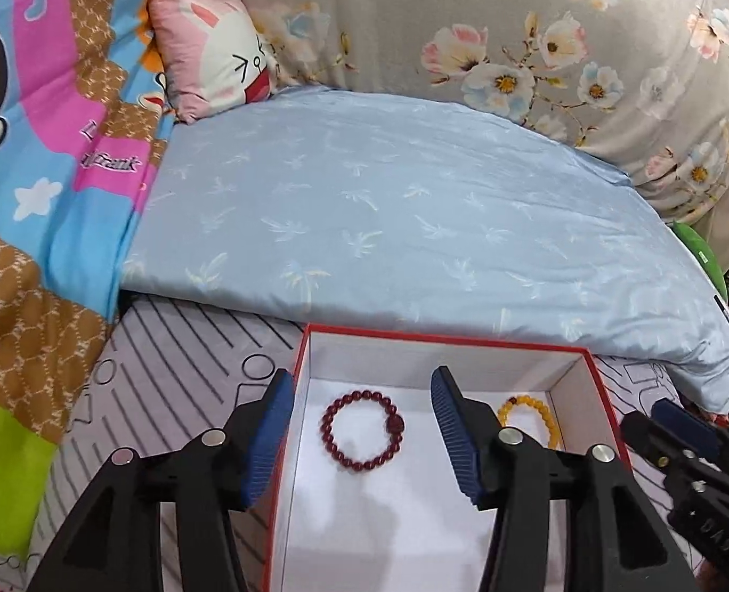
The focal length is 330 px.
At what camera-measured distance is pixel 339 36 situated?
696 mm

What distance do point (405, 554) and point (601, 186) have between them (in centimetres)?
100.6

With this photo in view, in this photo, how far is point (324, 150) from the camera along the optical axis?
1.632 feet

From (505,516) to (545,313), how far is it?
0.960 ft

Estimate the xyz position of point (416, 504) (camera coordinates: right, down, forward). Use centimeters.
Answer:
(3.6, 14.3, 19.0)

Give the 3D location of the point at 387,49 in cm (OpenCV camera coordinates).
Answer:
(6.6, -68.5, 72.4)

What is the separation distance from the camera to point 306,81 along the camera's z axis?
2.678 feet

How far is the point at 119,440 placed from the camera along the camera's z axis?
0.580 feet

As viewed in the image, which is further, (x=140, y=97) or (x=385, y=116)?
(x=385, y=116)

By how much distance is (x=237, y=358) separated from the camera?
25.3 centimetres

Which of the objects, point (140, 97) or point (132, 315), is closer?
point (132, 315)

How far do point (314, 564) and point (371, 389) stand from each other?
5.59 inches

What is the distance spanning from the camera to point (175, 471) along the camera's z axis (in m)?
0.064

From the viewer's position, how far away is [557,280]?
342 mm

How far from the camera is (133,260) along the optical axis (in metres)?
0.262

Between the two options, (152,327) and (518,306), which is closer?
(152,327)

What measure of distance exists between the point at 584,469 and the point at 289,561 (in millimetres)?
182
